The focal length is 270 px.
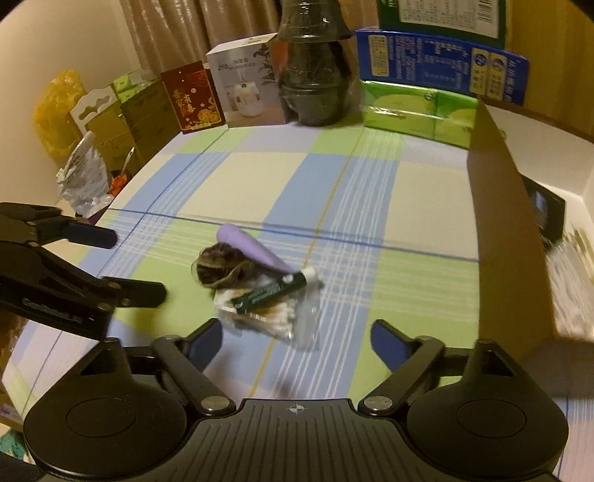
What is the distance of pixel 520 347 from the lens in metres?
0.12

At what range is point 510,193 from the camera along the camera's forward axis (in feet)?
0.58

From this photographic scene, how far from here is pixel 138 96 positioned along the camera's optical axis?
94.3 centimetres

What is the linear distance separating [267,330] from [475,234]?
0.852ft

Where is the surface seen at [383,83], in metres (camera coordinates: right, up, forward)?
(0.147, 0.293, 0.385)

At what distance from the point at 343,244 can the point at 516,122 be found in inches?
12.54

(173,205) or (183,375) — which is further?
(173,205)

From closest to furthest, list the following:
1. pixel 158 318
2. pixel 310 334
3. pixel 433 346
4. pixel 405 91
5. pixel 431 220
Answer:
pixel 433 346
pixel 310 334
pixel 158 318
pixel 431 220
pixel 405 91

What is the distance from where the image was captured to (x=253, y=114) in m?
0.52

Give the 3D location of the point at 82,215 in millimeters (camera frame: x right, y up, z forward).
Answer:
(-898, 175, 905)

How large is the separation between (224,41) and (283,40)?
1207 mm

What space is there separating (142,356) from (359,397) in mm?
177

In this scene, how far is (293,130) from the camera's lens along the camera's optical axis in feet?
1.63

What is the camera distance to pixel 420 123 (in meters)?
0.40

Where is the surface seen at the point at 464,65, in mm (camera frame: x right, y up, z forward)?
(255, 290, 286)

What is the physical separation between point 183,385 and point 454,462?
0.07 meters

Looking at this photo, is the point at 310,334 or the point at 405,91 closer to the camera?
the point at 310,334

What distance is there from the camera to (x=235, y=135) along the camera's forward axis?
52.4 cm

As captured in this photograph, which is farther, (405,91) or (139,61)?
(139,61)

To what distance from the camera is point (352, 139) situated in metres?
0.45

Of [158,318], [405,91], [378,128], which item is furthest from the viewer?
[378,128]

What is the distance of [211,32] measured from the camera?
1.10 metres

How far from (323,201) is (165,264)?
0.22 m
